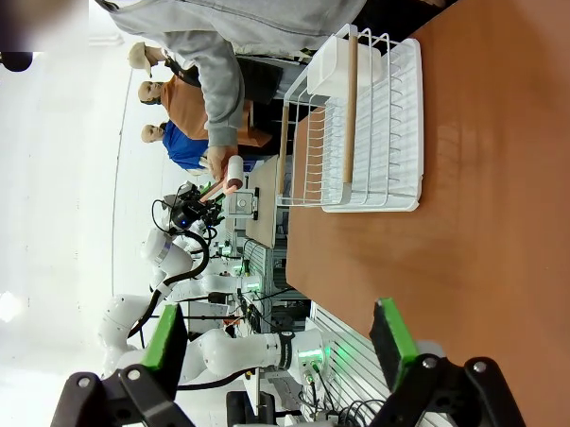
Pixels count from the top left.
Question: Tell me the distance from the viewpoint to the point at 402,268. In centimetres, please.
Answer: 61.3 centimetres

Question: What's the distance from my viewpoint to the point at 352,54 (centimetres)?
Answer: 49.5 centimetres

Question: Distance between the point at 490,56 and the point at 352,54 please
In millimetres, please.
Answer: 215 millimetres

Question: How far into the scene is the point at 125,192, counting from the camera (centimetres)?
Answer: 319.7 centimetres

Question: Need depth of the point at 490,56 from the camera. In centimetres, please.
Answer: 39.6 centimetres

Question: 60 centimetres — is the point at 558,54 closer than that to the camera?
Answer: Yes

